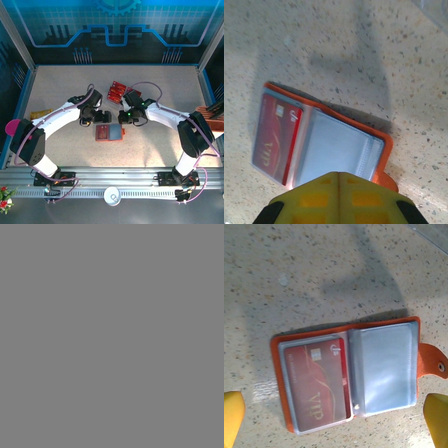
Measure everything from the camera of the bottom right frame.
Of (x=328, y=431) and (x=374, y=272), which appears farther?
(x=328, y=431)

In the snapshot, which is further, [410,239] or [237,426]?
[410,239]

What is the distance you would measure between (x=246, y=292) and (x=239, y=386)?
82 mm

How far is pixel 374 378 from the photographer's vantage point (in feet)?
0.593

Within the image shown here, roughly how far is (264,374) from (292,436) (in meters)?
0.076

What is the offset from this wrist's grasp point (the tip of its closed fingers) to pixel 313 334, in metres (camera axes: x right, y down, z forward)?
(-0.018, -0.036, 0.069)

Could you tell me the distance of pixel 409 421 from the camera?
0.230 metres

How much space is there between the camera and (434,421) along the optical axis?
86 mm

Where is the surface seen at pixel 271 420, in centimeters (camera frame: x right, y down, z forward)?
(-6.2, 8.2, 17.4)

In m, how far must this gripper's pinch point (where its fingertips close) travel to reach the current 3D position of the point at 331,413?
0.095

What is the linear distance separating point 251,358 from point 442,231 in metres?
0.220

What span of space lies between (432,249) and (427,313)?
6.5 centimetres

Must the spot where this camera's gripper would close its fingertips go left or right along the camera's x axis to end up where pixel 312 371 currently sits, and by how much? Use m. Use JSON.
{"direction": "left", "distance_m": 0.019}

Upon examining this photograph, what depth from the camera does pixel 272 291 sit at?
148 mm

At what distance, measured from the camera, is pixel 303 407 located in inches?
6.64

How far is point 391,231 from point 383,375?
137 mm

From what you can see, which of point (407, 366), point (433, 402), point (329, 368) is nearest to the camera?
point (433, 402)

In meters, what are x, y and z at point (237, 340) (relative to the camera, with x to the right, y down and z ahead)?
(-0.082, 0.004, 0.148)

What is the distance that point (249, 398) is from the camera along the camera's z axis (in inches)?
6.38

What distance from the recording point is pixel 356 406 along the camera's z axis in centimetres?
18.5

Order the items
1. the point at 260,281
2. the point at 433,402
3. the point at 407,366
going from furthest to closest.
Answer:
the point at 407,366 → the point at 260,281 → the point at 433,402

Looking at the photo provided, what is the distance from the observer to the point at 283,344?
15.3 cm

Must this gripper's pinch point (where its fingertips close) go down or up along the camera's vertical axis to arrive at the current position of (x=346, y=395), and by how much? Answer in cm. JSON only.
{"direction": "down", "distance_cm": 2.4}

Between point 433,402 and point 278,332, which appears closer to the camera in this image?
point 433,402

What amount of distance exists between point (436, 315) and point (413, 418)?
0.429 ft

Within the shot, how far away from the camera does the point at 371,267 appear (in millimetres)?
169

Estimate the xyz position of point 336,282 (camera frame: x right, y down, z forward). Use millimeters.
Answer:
(0, -48, 162)
